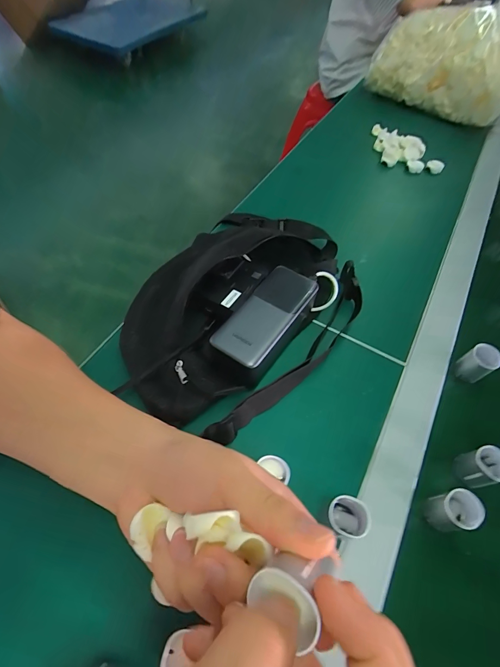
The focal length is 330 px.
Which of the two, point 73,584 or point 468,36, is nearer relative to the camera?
point 73,584

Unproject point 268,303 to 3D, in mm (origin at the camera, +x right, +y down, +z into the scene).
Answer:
(17, -27, 342)

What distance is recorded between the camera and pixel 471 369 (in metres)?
0.378

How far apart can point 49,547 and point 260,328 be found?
0.831ft

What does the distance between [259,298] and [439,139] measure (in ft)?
1.923

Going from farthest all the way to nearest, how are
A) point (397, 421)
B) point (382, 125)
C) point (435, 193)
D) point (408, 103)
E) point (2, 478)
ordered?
point (408, 103)
point (382, 125)
point (435, 193)
point (397, 421)
point (2, 478)

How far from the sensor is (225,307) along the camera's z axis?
360 mm

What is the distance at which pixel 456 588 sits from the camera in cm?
28.9

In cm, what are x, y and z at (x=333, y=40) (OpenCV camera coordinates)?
(25.2, -90.4, 112.0)

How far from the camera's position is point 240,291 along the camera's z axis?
1.215 feet

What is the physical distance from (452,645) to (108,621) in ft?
0.892

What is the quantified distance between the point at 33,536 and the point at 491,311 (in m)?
0.582

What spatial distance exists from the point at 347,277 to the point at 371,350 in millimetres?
102

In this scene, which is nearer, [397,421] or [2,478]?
[2,478]

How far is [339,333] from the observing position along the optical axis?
0.394 m

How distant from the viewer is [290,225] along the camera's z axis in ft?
1.508

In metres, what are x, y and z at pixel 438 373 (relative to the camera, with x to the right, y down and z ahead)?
(0.216, 0.049, 0.398)

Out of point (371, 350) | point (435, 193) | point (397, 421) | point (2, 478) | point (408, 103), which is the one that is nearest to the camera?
point (2, 478)

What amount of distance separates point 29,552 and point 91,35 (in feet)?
8.447

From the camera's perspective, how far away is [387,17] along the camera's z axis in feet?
3.195

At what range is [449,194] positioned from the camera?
616 mm

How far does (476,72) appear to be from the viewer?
63.8 cm

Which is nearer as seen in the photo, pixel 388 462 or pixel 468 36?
pixel 388 462
